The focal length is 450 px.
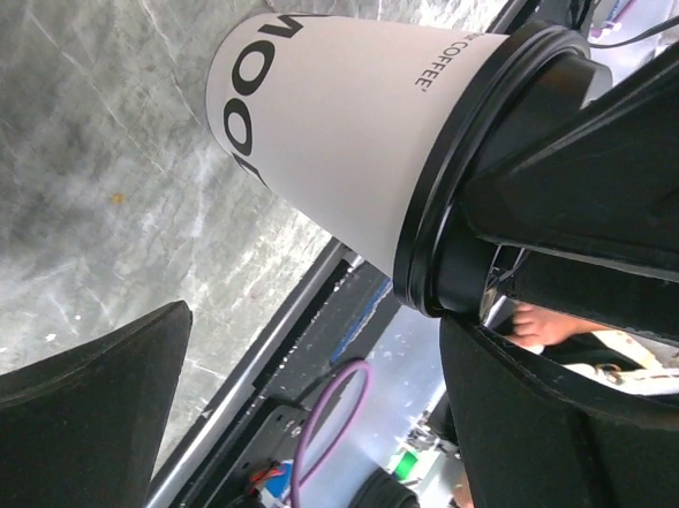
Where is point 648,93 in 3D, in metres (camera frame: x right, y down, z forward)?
(0.058, -0.030, 0.086)

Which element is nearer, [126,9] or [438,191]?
[438,191]

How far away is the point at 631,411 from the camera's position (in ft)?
0.22

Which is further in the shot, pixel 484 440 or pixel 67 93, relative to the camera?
pixel 67 93

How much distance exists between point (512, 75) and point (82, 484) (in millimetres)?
124

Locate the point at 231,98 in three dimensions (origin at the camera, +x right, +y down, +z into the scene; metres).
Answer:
(-0.038, -0.054, 0.157)

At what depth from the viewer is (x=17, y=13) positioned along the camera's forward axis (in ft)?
0.38

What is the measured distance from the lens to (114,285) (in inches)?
6.93

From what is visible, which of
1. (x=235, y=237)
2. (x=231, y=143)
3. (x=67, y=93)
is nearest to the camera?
(x=67, y=93)

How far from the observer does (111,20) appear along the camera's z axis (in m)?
0.13

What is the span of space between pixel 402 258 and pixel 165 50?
0.11 m

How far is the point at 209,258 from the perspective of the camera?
210 mm

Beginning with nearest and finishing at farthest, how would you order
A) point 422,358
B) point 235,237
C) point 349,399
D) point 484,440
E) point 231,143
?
point 484,440
point 231,143
point 235,237
point 349,399
point 422,358

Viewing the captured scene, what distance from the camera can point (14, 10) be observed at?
115 mm

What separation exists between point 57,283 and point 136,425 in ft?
0.25

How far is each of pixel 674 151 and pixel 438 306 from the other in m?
0.06

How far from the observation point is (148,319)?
0.12 metres

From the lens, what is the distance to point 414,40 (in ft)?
0.41

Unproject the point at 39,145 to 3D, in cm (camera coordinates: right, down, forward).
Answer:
(-9.0, -3.3, 13.3)

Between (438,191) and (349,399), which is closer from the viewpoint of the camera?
(438,191)

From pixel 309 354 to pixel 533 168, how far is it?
0.844ft

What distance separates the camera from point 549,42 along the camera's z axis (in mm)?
107

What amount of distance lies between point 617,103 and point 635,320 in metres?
0.08
